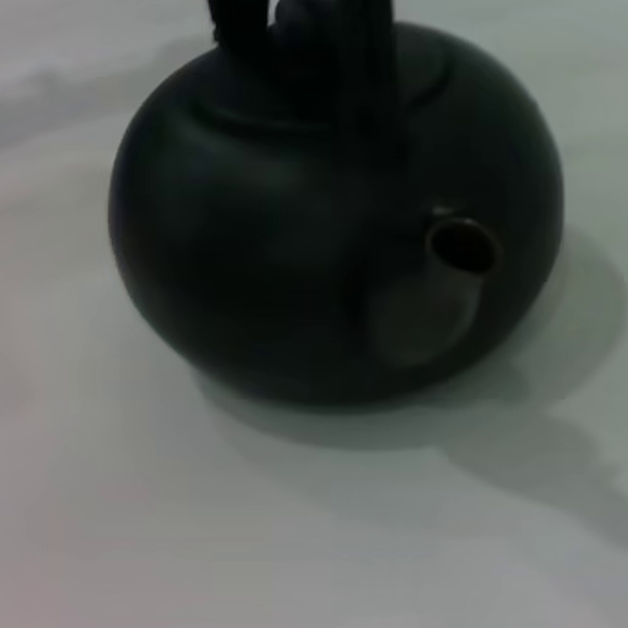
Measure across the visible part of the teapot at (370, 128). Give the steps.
Actual size ≈ 11.3 cm
Edge pixels: (184, 67), (563, 192)
Size in pixels = √((563 - 184)² + (192 - 67)²) = 399 px
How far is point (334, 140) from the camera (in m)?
0.274
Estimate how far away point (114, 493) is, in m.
0.299
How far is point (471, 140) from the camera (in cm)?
28.8
